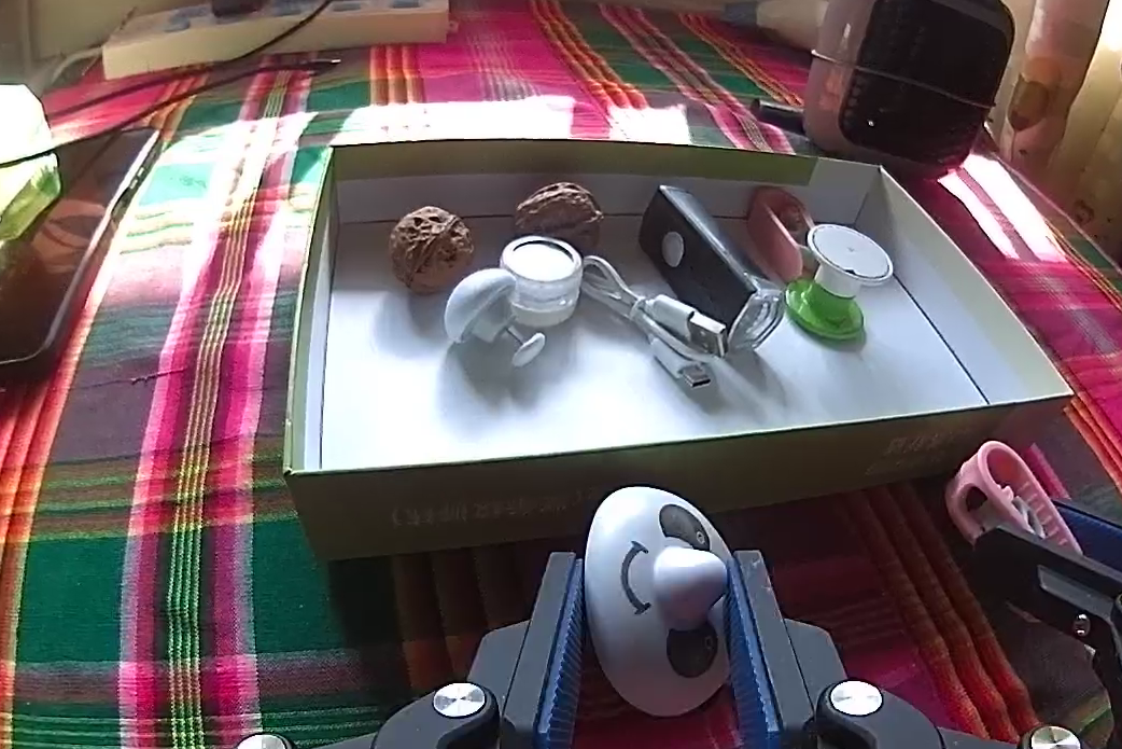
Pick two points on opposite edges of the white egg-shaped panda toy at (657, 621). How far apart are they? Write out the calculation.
Actual size ≈ 4.4 cm
Opposite edges: (657, 489), (657, 717)
Size in the image = 717 − 489 = 228 px
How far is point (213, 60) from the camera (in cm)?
32.5
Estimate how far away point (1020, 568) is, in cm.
14.2
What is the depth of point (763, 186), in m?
0.276
